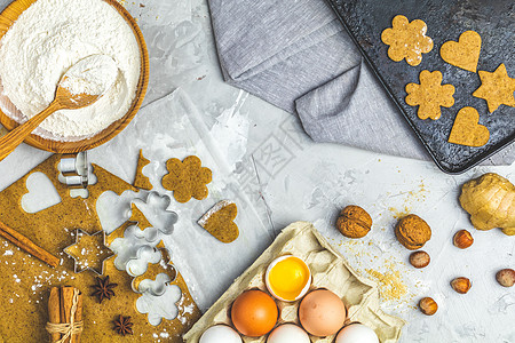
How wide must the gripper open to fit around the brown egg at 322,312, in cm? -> 4.3 centimeters
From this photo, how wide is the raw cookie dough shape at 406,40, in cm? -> 4.6 centimeters
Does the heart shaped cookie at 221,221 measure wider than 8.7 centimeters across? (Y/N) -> N
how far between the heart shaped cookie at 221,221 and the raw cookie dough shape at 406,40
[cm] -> 25.2 centimeters
